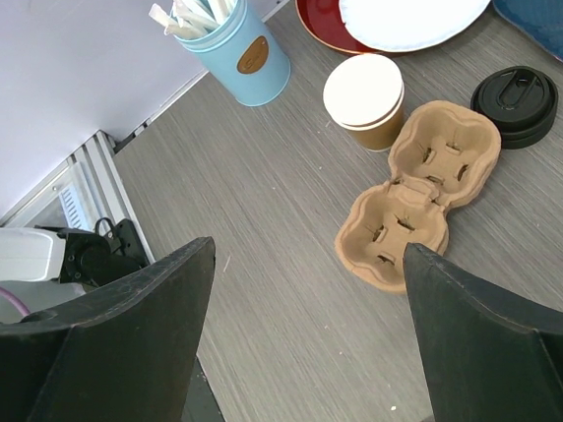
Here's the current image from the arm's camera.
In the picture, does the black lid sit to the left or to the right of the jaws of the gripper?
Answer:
right
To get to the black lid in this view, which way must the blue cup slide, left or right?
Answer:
right
